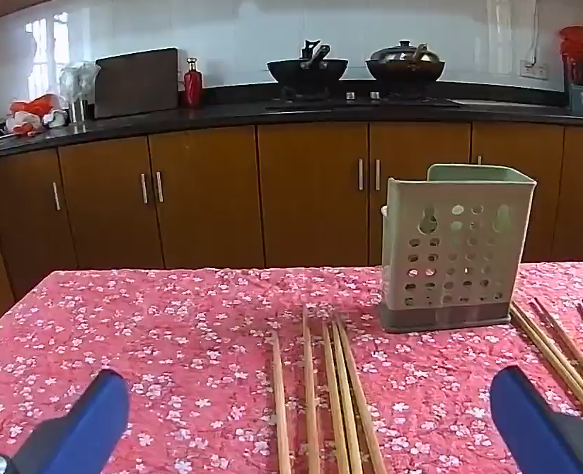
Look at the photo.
<question>If you stretched a string from the spot at (261, 6) straight to the spot at (424, 234), how long would it be?</question>
<answer>1792mm</answer>
<question>Order the spot at (405, 22) and the spot at (377, 381) by distance to the camera: which is closest?</question>
<answer>the spot at (377, 381)</answer>
<question>Tell me the distance between the spot at (494, 193) and the spot at (377, 381).</question>
<answer>181mm</answer>
<question>Work out how far the spot at (543, 305) is from the spot at (231, 189).</question>
<answer>1202mm</answer>
<question>What depth does the camera see the spot at (261, 6) at?</question>
<answer>1782mm</answer>
<question>Depth estimate for the spot at (424, 234), please.</question>
<answer>349mm</answer>
